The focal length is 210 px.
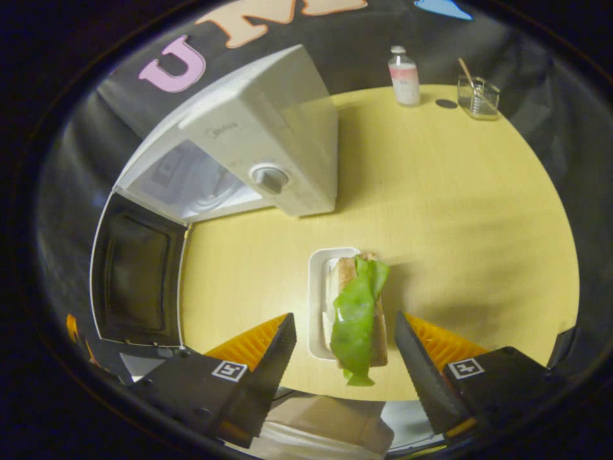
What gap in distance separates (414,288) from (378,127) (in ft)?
1.139

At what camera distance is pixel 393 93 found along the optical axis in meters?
0.377

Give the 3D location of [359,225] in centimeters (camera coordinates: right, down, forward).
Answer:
(7.6, -0.7, 29.0)

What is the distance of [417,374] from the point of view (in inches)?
2.84

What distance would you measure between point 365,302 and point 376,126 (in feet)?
1.265

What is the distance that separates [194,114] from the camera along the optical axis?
0.132 m

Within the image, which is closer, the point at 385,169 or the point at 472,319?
the point at 472,319

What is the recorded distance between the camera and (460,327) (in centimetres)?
17.3

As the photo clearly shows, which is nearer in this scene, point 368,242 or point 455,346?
point 455,346

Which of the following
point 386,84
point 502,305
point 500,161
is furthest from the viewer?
point 386,84

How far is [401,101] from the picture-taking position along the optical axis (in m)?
0.331

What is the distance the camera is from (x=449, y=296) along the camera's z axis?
0.197 meters

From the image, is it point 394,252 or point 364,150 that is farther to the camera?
point 364,150

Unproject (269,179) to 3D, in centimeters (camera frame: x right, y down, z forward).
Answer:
(-4.1, -6.0, 21.2)

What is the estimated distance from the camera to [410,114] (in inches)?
13.00

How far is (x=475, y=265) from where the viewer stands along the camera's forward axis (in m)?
0.193

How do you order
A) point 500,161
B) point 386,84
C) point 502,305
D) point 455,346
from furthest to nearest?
1. point 386,84
2. point 500,161
3. point 502,305
4. point 455,346

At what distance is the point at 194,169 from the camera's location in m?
0.476

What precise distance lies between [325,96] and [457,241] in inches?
14.25

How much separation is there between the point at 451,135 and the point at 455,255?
0.856ft

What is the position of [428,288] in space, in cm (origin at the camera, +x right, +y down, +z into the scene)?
(15.1, 8.4, 21.4)

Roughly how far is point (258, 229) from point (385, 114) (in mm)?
380

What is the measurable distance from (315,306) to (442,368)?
7.91 inches
